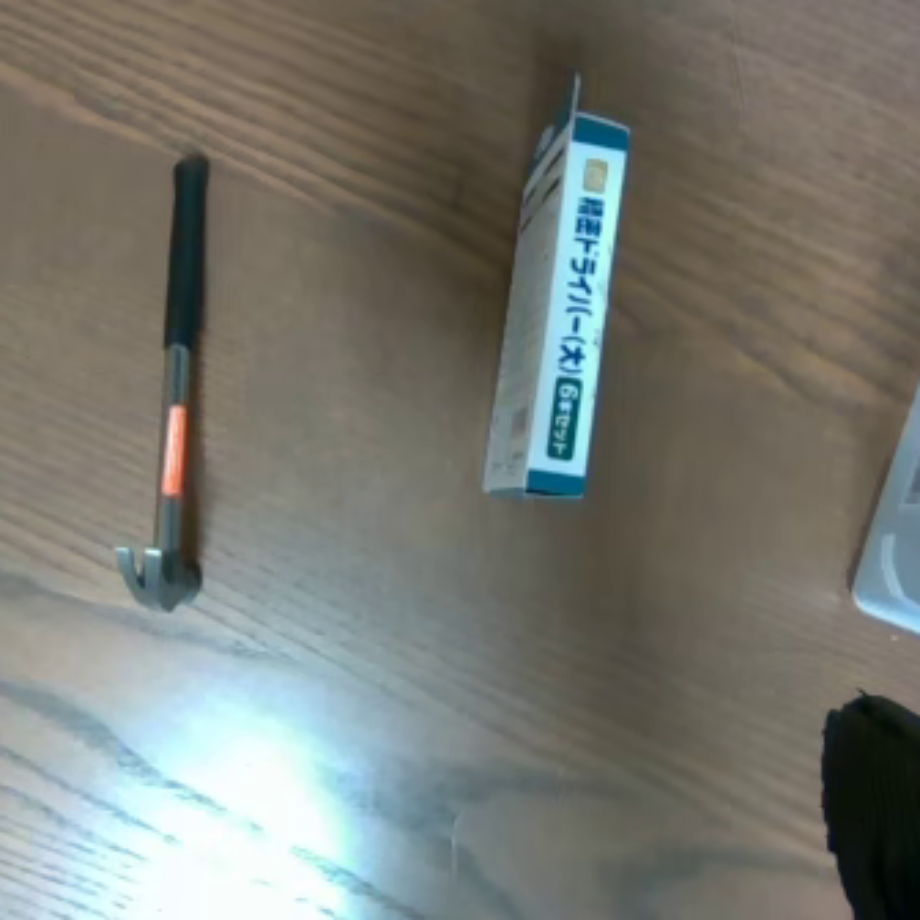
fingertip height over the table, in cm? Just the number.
27.7

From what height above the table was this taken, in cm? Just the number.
37.5

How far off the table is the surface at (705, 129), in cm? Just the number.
0.0

